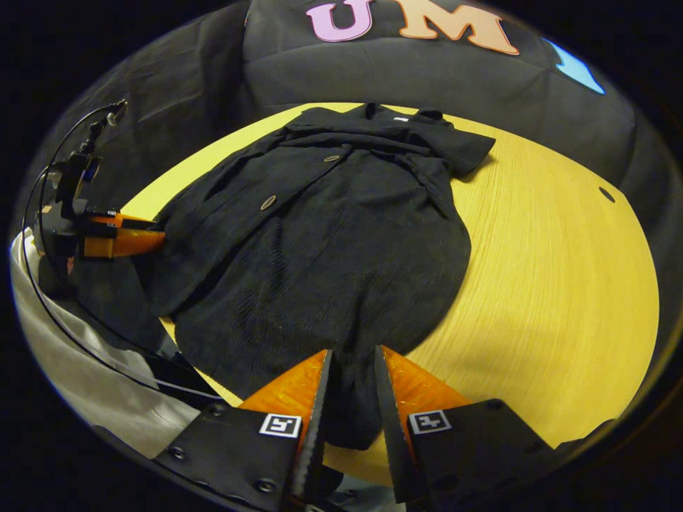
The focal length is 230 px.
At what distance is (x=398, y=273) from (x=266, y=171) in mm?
245

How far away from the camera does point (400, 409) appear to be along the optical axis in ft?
0.223

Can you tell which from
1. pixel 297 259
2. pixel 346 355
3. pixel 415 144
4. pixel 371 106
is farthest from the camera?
pixel 371 106

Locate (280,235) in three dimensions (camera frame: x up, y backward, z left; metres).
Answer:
(0.023, -0.216, 0.057)

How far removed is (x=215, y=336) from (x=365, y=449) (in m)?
0.148

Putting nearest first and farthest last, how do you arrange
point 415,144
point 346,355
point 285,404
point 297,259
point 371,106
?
point 285,404, point 346,355, point 297,259, point 415,144, point 371,106

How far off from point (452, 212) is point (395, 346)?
159 mm

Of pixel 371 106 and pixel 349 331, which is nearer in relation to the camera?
pixel 349 331

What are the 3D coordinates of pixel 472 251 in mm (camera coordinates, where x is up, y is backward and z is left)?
(8, -198, -124)

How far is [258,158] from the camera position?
12.92 inches

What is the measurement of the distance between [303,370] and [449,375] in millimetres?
104

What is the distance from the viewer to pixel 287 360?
0.471 feet

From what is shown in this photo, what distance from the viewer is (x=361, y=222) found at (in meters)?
0.218

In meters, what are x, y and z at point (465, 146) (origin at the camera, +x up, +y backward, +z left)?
(0.185, -0.272, -0.176)

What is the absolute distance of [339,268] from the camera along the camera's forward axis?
18.8 cm

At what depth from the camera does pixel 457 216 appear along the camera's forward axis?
0.213m

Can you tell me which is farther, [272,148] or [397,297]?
[272,148]

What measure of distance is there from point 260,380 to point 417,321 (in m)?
0.123

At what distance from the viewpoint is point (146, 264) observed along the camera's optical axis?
0.734ft

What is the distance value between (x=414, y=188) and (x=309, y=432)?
255 millimetres

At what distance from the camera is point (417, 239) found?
0.666 feet

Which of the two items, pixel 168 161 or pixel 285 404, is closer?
pixel 285 404

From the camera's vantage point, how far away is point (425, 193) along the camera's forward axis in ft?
0.768
